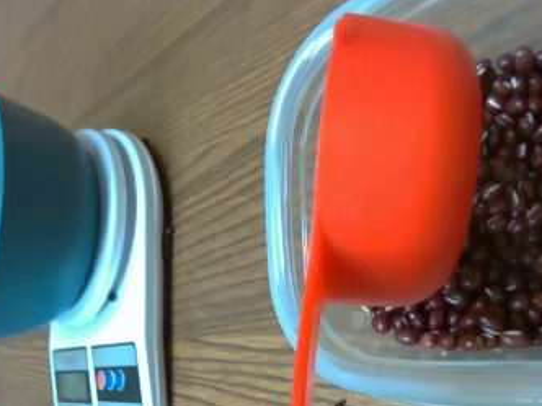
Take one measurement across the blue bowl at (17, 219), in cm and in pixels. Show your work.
True size ≈ 13.8 cm
Opposite edges: (1, 336), (33, 112)
Size in the image = √((33 - 1)² + (336 - 112)²) = 226 px
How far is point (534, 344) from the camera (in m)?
0.148
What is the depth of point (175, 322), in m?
0.341
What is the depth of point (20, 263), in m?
0.296
